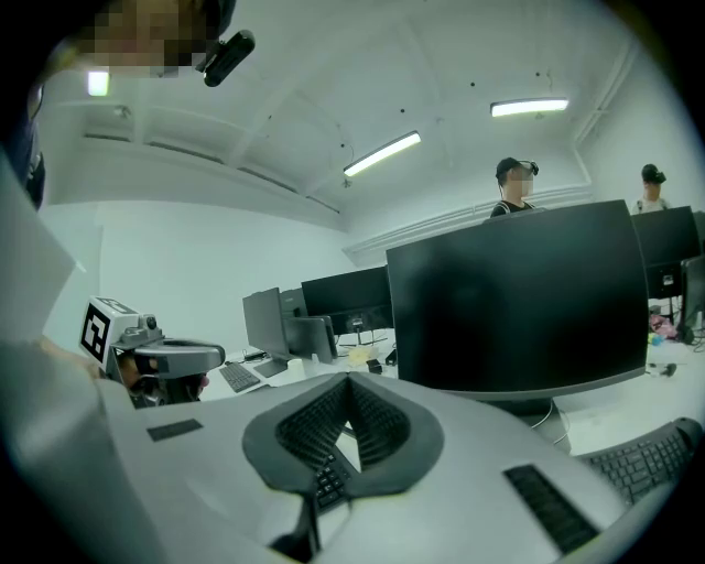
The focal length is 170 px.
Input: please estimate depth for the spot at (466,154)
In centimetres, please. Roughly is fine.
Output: 228
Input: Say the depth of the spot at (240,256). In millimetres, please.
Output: 1912
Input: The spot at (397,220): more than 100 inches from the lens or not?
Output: yes
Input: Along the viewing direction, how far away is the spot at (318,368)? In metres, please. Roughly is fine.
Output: 0.78
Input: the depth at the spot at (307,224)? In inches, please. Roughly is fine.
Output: 120
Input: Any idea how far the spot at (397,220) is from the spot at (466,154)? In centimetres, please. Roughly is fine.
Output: 194
